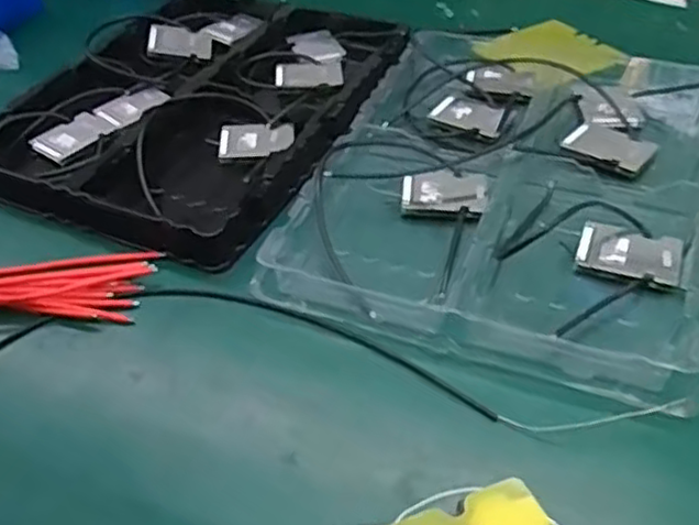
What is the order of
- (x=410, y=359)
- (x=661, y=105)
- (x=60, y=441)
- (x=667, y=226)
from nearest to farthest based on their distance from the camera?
(x=60, y=441) < (x=410, y=359) < (x=667, y=226) < (x=661, y=105)

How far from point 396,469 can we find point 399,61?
0.518 m

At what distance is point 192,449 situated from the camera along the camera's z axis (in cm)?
51.2

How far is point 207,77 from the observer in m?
0.835

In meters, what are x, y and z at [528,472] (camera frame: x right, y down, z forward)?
(0.119, 0.141, 0.501)

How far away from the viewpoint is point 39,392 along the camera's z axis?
21.42 inches

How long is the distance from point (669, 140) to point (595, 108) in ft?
0.293

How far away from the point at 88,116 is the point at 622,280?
22.90 inches

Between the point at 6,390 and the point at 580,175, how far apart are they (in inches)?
21.17

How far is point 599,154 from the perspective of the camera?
2.476ft

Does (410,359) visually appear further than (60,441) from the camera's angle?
Yes

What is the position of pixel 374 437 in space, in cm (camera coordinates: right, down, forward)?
(1.7, 12.4, 52.1)

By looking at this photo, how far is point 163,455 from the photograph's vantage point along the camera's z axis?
0.509m

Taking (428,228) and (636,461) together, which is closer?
(636,461)

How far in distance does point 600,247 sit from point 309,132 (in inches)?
11.76

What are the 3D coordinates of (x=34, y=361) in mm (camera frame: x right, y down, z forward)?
(-251, 79, 567)

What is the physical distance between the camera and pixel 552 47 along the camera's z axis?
0.933 m

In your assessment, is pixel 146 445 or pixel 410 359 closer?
pixel 146 445

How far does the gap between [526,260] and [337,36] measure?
462 millimetres

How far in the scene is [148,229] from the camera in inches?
29.18

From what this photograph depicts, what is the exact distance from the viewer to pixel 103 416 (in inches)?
20.74

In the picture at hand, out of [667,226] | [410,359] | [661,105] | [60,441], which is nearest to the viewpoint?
[60,441]

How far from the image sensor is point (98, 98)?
32.92 inches
